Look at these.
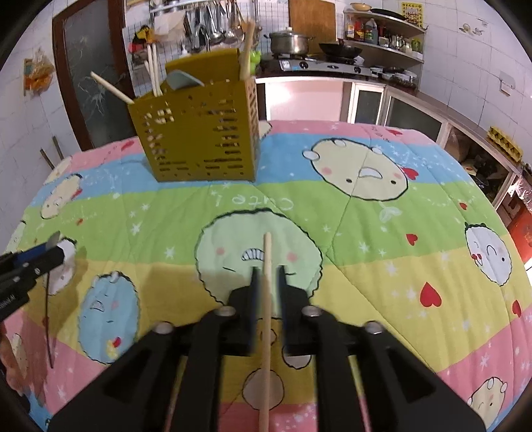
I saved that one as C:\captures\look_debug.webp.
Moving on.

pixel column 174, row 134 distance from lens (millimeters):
213
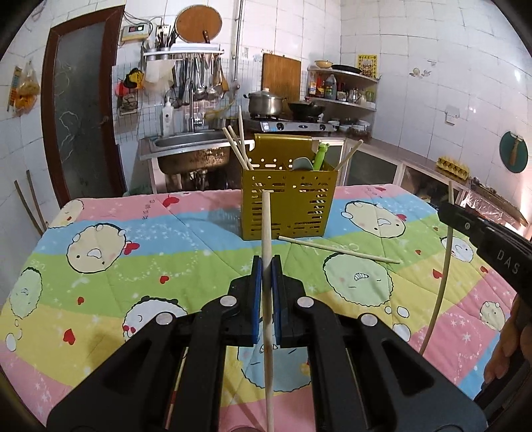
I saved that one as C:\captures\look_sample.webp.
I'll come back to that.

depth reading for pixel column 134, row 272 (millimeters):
254
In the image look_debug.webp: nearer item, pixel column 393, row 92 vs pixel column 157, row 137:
pixel column 157, row 137
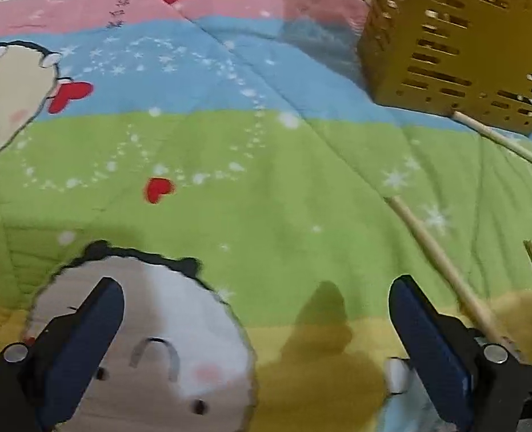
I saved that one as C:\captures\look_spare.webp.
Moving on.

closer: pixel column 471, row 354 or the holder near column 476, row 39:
pixel column 471, row 354
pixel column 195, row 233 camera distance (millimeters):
152
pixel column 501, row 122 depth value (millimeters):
219
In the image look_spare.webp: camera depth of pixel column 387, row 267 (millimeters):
151
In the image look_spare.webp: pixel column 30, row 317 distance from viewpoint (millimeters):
121
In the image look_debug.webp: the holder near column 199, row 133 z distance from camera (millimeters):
213
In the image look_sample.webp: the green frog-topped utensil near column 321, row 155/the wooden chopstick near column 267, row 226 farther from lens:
green frog-topped utensil
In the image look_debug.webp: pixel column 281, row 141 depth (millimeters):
310
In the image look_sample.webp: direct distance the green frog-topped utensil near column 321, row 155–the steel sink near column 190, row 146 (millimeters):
778
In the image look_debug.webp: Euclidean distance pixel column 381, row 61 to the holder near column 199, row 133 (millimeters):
2144
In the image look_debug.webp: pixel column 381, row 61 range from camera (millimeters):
1298
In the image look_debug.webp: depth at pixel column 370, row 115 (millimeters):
1218
